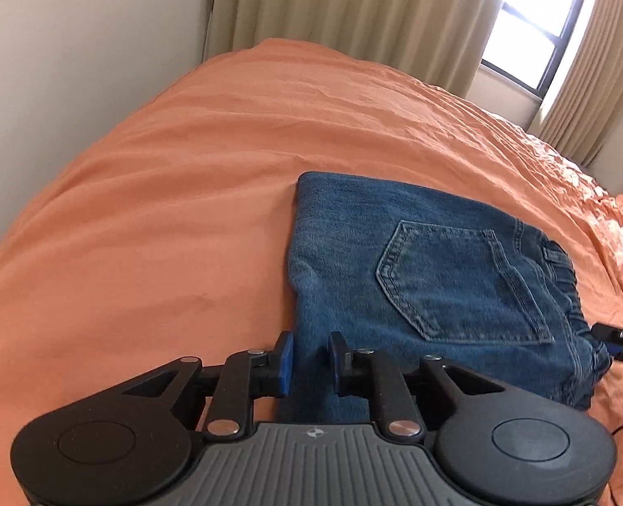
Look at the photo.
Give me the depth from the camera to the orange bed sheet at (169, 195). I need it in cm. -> The orange bed sheet at (169, 195) sits about 25 centimetres away.
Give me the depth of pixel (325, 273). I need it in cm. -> Pixel (325, 273) sits about 21 centimetres away.
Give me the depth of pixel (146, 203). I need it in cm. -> Pixel (146, 203) sits about 24 centimetres away.
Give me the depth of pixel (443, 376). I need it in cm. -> Pixel (443, 376) sits about 8 centimetres away.
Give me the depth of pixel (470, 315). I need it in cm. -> Pixel (470, 315) sits about 19 centimetres away.
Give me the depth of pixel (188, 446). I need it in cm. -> Pixel (188, 446) sits about 5 centimetres away.
